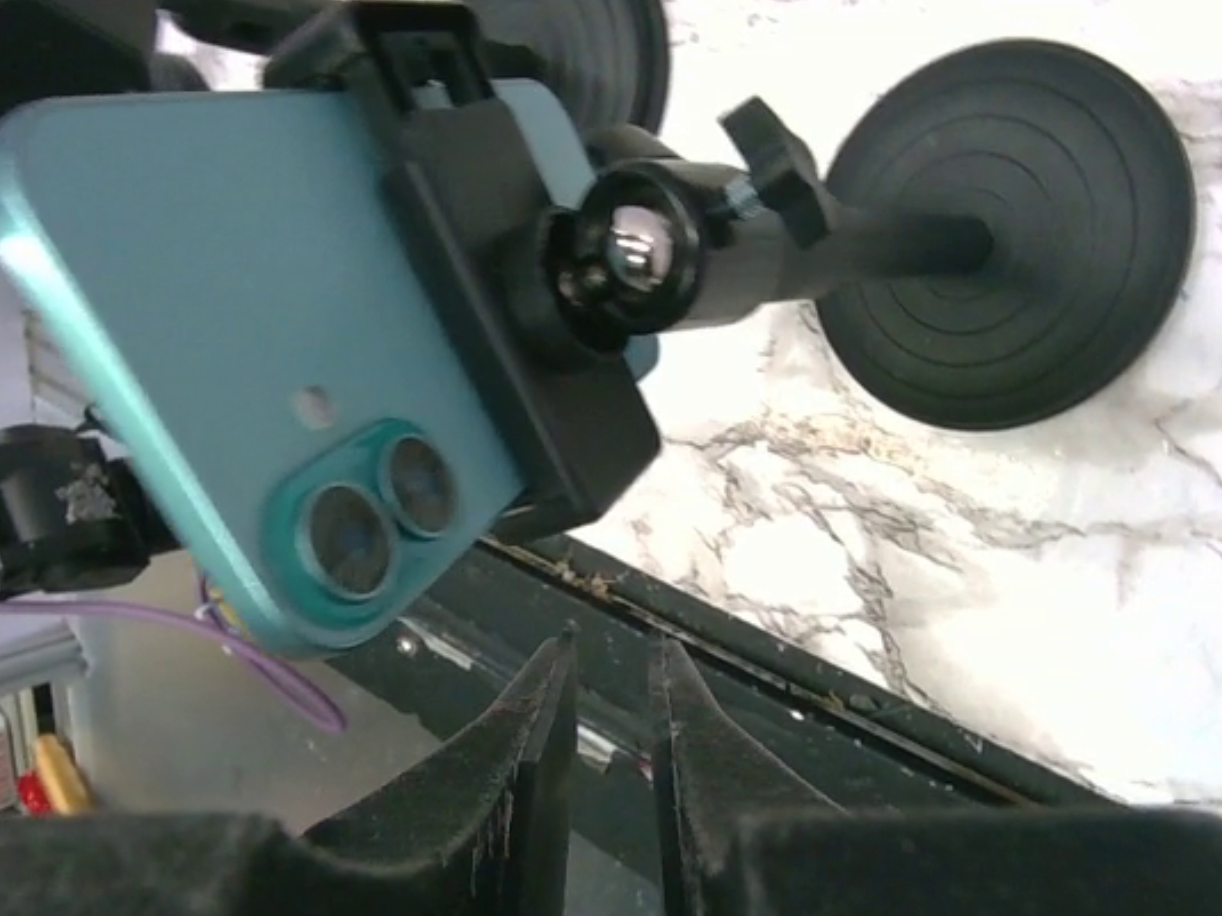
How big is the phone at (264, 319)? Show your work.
True size ≈ 6.9 cm
Edge pixels: (120, 96), (433, 579)
Size in the image = √((433 − 120)² + (579 − 96)²) = 576 px
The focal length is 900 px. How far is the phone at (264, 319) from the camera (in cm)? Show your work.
Depth = focal length × true size ÷ size in the image = 900 × 6.9 ÷ 576 = 10.8 cm
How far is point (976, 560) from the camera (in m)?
0.302
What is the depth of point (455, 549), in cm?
13.2
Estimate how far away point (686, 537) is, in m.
0.373
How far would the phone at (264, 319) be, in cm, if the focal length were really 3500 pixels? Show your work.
Depth = focal length × true size ÷ size in the image = 3500 × 6.9 ÷ 576 = 41.9 cm
